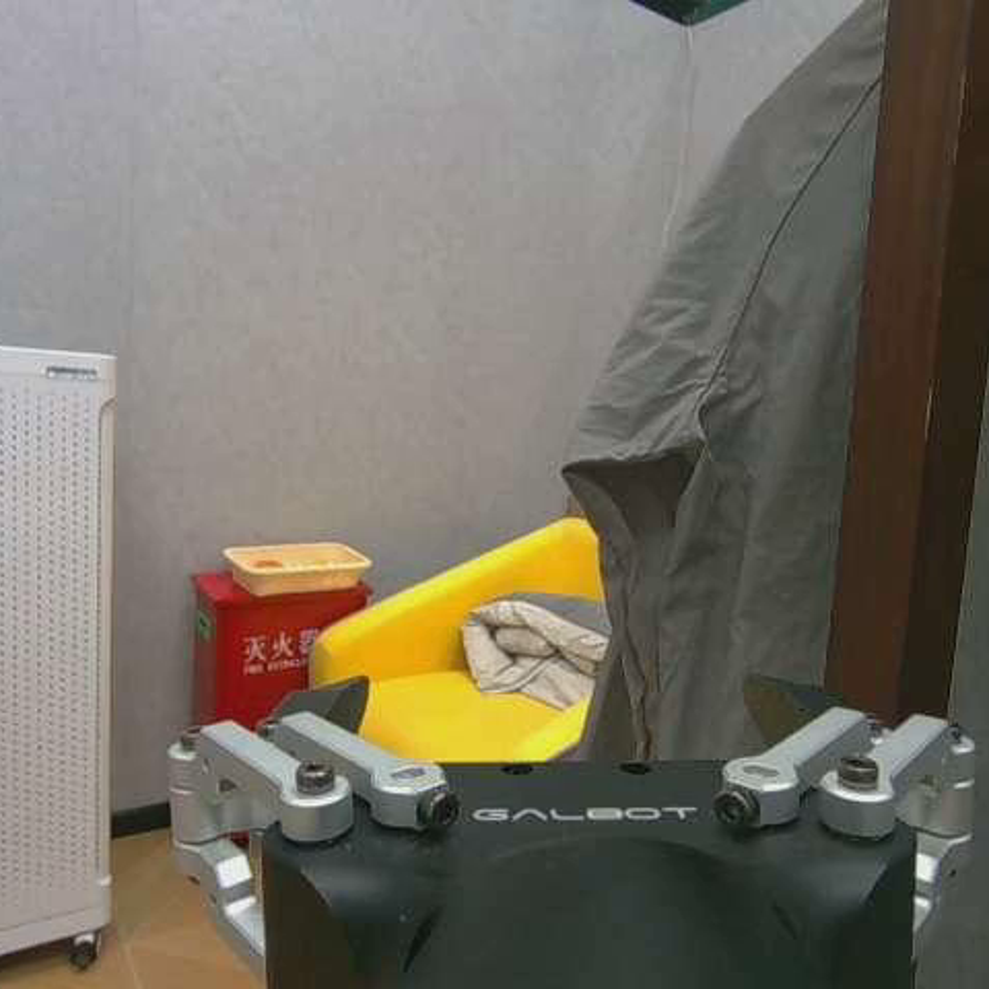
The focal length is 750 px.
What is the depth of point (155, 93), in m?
1.39
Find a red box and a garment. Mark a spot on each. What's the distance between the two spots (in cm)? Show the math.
Red box: at (254, 639), depth ≈ 149.9 cm
Garment: at (528, 643), depth ≈ 156.9 cm
Gap across the image ≈ 55.5 cm
Depth gap = 156.9 - 149.9 = 7.0 cm
Straight-line distance = √(gap across the image² + depth gap²) = √(55.5² + 7.0²) = 55.9 cm
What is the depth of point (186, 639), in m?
1.57
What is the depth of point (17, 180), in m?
1.30
